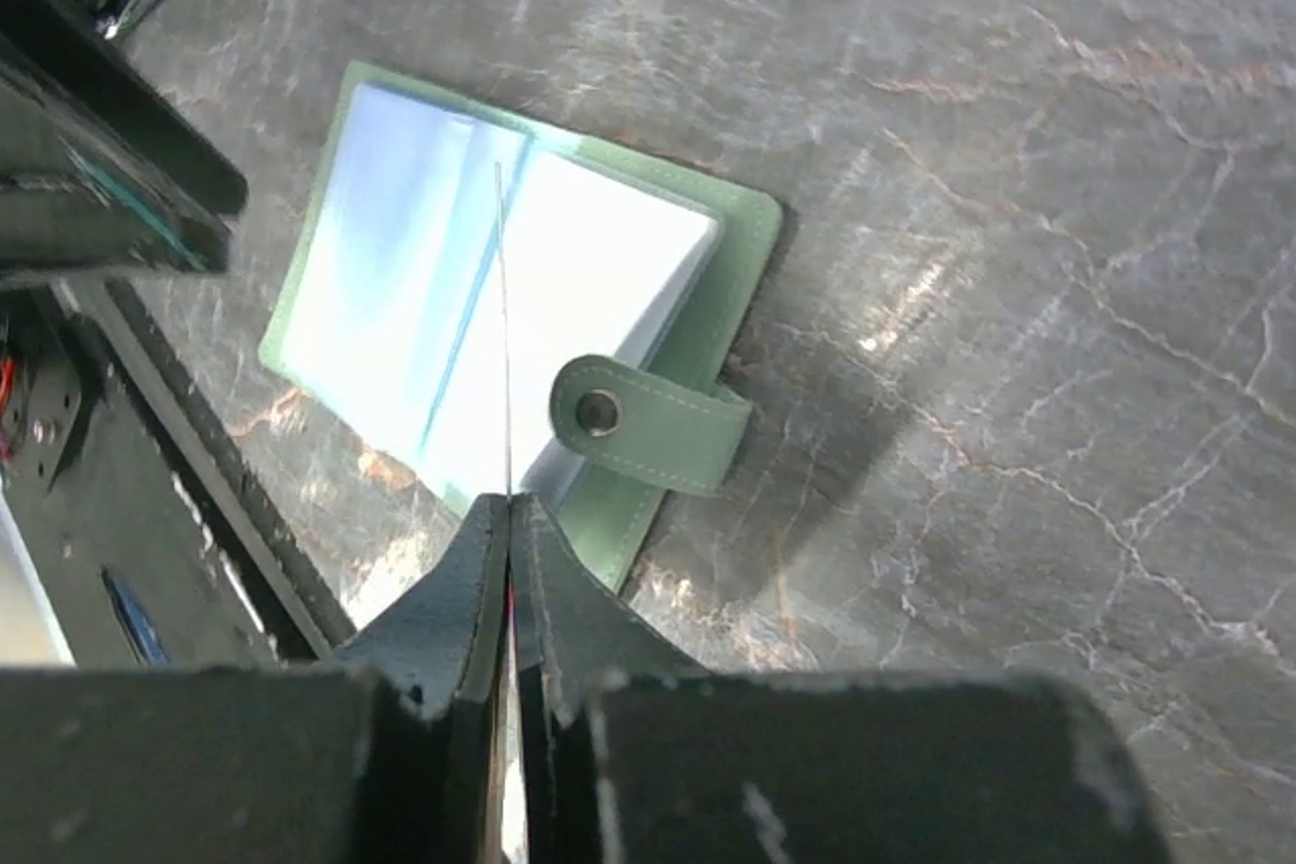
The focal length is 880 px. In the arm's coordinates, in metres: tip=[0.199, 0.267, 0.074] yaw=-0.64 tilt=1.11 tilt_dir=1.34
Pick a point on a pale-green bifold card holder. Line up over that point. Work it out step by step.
Pale-green bifold card holder: pixel (652, 420)
Where the gripper would land: (696, 501)
Error right in the picture: about 0.005 m (measured in the arm's xy plane; from this camera angle, the point appears left of the landing spot)
Error up in the picture: about 0.017 m
Picture right, in the arm's axes = (cos(yaw), sin(yaw)) = (cos(-0.64), sin(-0.64)) = (0.802, -0.597)
Picture up, in the arm's axes = (-sin(yaw), cos(yaw)) = (0.597, 0.802)
Move = error right * picture right + error up * picture up = 0.005 * (0.802, -0.597) + 0.017 * (0.597, 0.802) = (0.014, 0.011) m
Target = tip + move = (0.199, 0.267) + (0.014, 0.011) = (0.213, 0.278) m
Length of the move = sqrt(0.014^2 + 0.011^2) = 0.018 m
Lined up already (within 0.02 m)? 0.018 < 0.02, so yes
